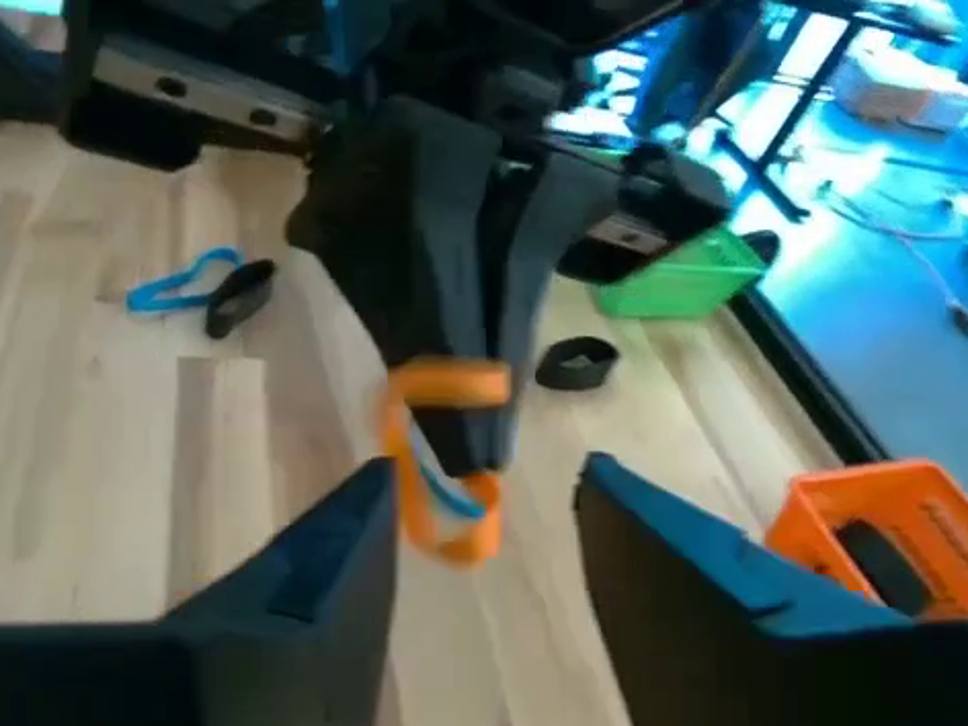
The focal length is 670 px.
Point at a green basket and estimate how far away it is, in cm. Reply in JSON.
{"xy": [681, 288], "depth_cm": 46.2}
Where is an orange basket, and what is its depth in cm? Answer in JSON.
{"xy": [901, 495], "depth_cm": 36.3}
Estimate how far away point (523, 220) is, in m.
0.16
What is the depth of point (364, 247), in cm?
16.8
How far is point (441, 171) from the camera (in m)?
0.14
